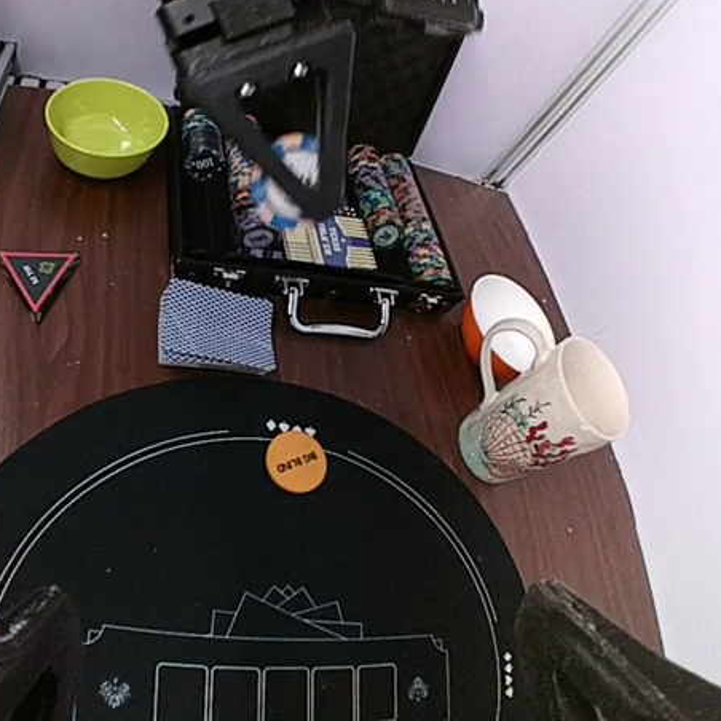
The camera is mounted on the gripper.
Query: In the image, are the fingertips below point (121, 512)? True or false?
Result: true
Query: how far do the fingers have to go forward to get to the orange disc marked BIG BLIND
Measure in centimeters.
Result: 26.7
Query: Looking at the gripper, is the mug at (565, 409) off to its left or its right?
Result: right
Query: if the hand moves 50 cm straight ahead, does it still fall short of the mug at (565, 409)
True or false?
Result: false
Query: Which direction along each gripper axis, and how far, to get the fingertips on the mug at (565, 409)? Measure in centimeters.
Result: right: 20.2, then down: 10.9, then forward: 25.2
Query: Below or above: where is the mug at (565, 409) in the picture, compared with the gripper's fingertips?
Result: above
